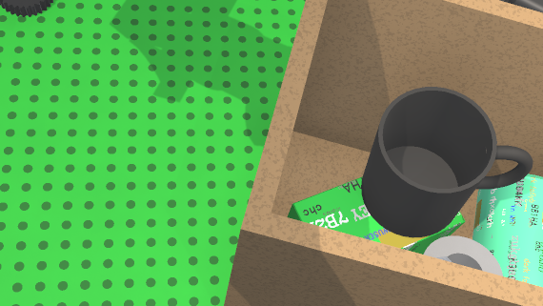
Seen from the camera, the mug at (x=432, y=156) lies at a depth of 52.8 centimeters.
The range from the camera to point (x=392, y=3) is 43.9 centimeters.
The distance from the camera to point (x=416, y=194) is 43.1 centimeters.
